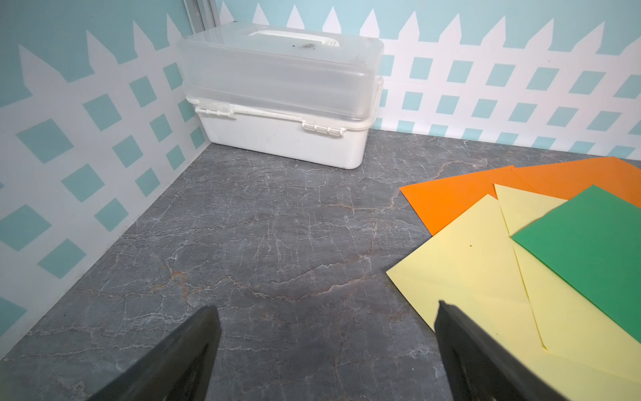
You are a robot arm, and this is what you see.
How far must you still advance to be level with the yellow sheet at pixel [455, 272]?
A) 10.2 cm B) 21.1 cm
-> A) 10.2 cm
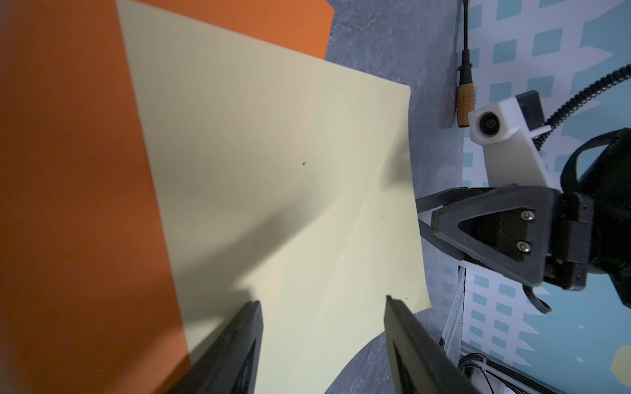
How far must you still advance to be level with the pale yellow sheet at pixel [274, 132]?
A) 3.4 cm B) 7.4 cm
-> A) 3.4 cm
